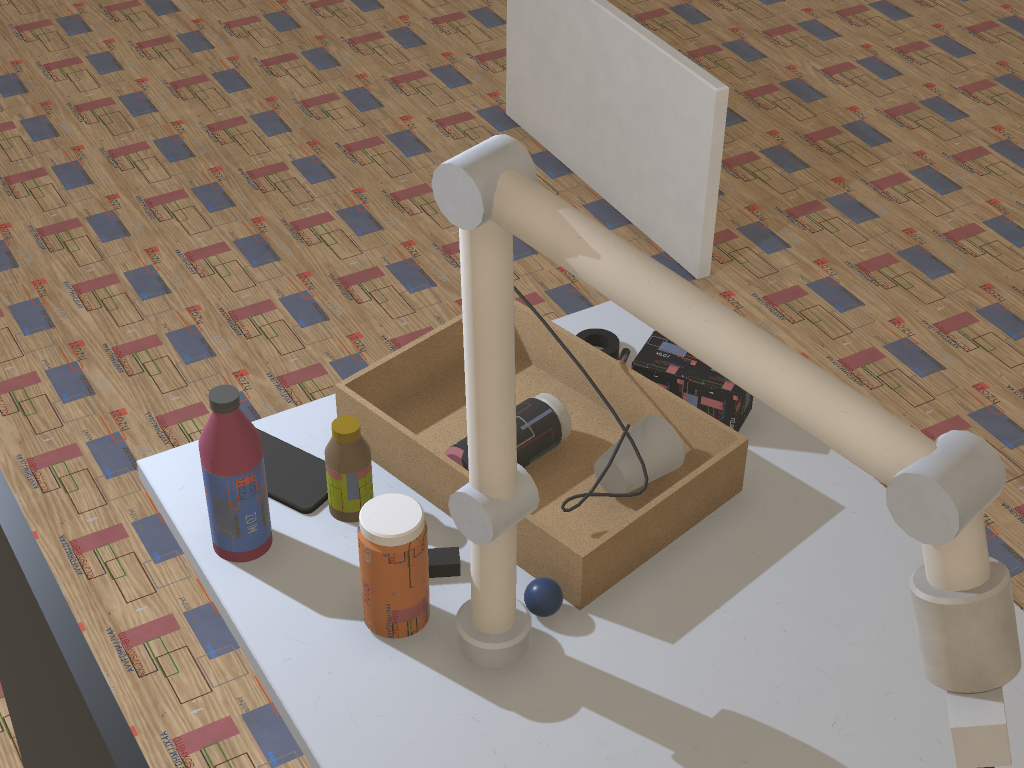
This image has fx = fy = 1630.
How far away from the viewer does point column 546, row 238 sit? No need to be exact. Its depth is about 4 feet.
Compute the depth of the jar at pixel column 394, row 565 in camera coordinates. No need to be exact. Its depth is about 5 feet.
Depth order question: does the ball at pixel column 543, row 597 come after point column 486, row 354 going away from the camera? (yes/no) Yes
